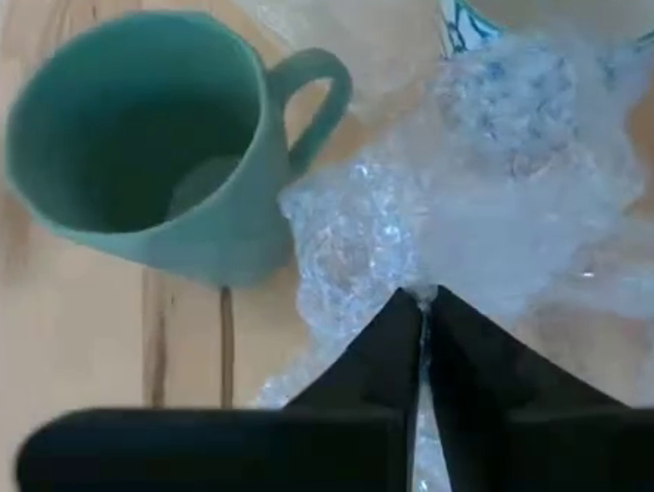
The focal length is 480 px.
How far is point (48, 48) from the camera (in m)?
0.302
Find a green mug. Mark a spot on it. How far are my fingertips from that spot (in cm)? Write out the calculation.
Where the fingertips would meet: pixel (430, 309), depth: about 10.9 cm
Green mug: pixel (148, 135), depth: about 22.0 cm
Forward = object depth - fingertip depth = 22.0 - 10.9 = 11.1 cm
Right of the fingertips: about -11.8 cm
Down from the fingertips: about -6.1 cm
Distance = sqrt(forward^2 + right^2 + down^2) = sqrt(11.1^2 + (-11.8)^2 + (-6.1)^2) = 17.3 cm
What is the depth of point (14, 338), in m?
0.237
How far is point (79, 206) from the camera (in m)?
0.186
